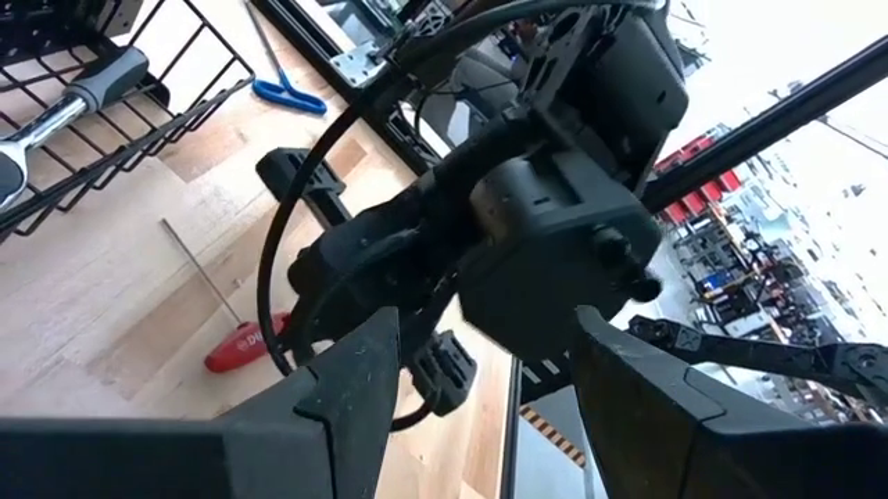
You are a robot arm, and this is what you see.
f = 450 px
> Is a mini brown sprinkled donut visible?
no
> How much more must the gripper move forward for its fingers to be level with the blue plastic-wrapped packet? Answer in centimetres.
I don't see a blue plastic-wrapped packet.
